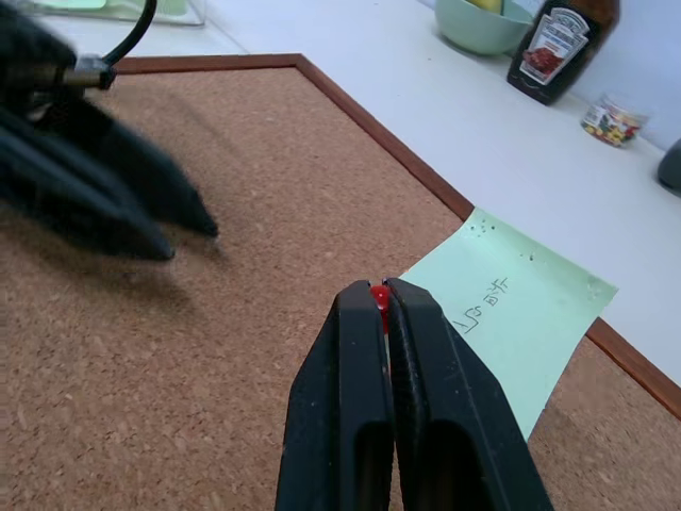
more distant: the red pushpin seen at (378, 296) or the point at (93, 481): the point at (93, 481)
